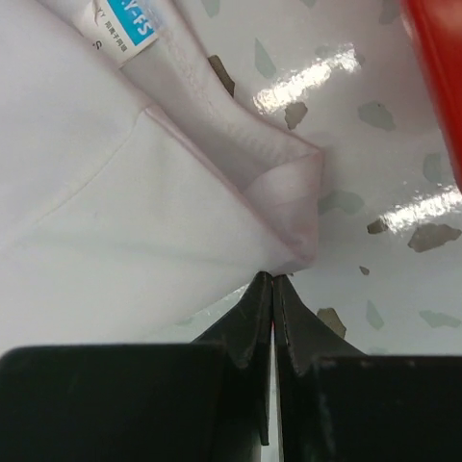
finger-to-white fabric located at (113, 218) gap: 80 mm.
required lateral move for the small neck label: Left.
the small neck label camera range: 151 mm.
